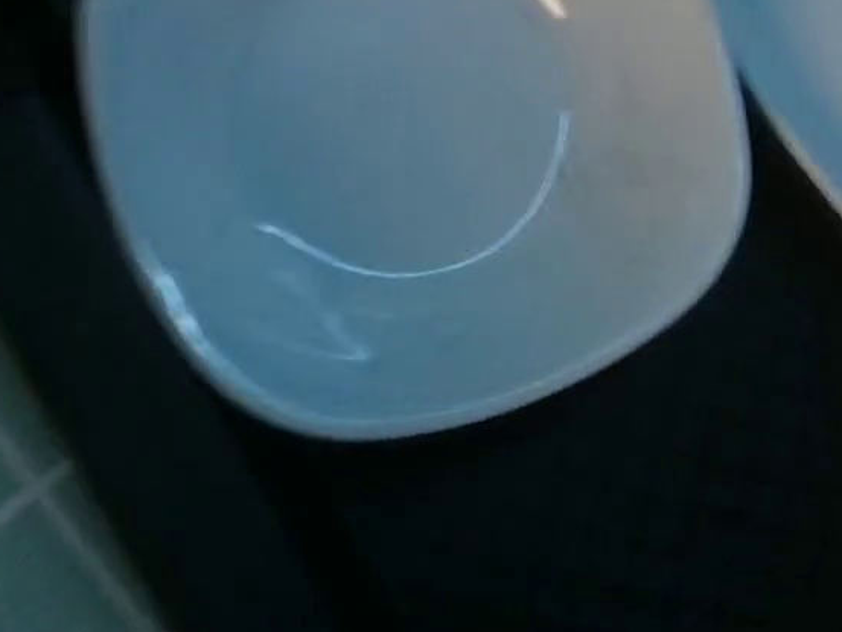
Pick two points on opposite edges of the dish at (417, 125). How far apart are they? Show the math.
Actual size ≈ 12.4 cm
Edge pixels: (109, 200), (709, 0)
Size in the image = √((709 − 109)² + (200 − 0)²) = 632 px
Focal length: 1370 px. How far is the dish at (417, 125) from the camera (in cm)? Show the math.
Depth = focal length × actual size ÷ size in the image = 1370 × 12.4 ÷ 632 = 26.9 cm
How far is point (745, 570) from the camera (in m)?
0.30
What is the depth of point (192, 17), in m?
0.26
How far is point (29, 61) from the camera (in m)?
0.25
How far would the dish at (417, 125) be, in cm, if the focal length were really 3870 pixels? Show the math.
Depth = focal length × actual size ÷ size in the image = 3870 × 12.4 ÷ 632 = 75.9 cm
